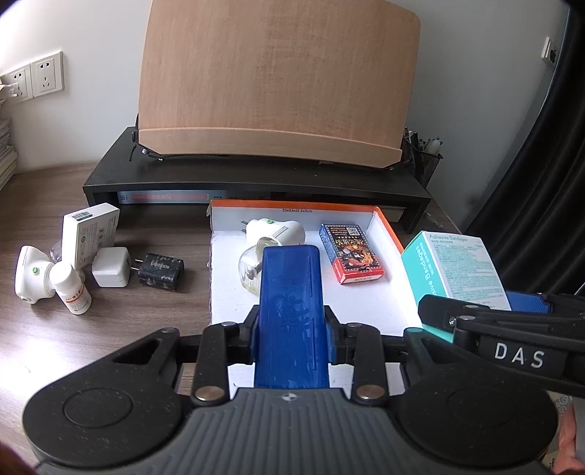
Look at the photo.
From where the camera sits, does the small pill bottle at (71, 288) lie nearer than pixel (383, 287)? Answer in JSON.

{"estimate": true}

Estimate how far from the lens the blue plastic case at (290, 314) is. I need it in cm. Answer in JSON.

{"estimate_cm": 12.1}

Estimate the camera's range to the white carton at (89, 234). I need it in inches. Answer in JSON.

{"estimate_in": 9.2}

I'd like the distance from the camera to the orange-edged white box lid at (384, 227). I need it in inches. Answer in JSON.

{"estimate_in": 13.8}

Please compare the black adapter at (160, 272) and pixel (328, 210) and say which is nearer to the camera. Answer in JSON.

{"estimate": "black adapter at (160, 272)"}

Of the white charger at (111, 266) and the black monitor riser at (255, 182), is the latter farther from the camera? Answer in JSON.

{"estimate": true}

